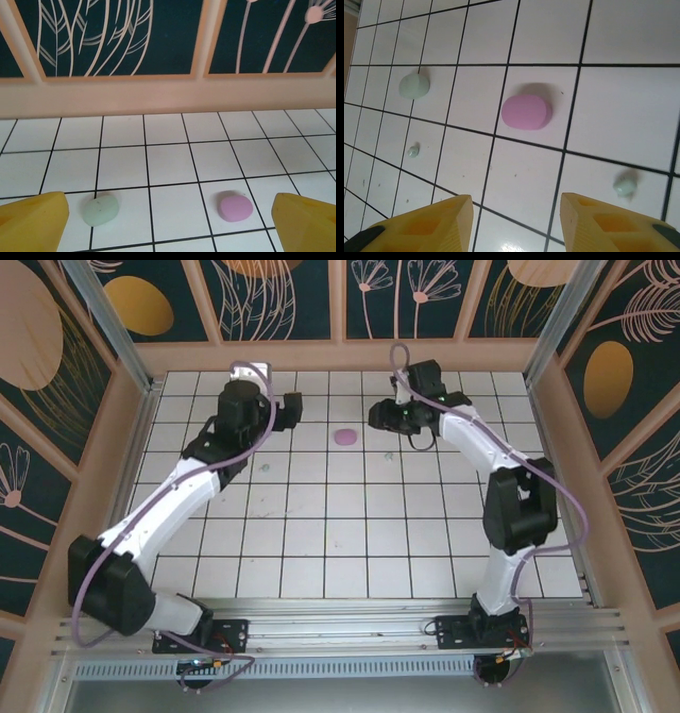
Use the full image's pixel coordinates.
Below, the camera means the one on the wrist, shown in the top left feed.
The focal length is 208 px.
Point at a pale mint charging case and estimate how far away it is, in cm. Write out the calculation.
Pixel: (99, 210)
Endpoints: (95, 198), (104, 223)
Span in the image = √((104 − 95)² + (223 − 198)²) = 27 px
Physical span ≈ 4.3 cm
Depth = focal length × physical span / span in the image = 208 × 4.3 / 27 = 33.1 cm
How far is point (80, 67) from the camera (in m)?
0.42
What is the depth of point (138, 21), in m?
0.38
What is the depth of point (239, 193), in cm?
40.6
